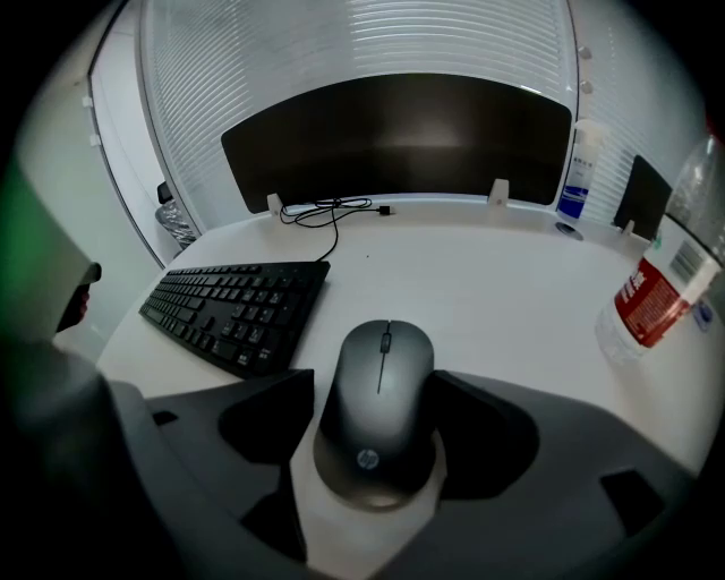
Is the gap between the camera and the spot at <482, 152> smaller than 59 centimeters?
yes
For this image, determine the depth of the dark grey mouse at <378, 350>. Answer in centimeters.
10.0 centimeters
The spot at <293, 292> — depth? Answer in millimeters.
152 millimeters
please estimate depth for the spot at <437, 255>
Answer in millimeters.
194 millimeters
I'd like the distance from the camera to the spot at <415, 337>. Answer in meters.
0.105 meters
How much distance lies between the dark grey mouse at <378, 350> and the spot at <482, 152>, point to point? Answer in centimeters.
40.1 centimeters
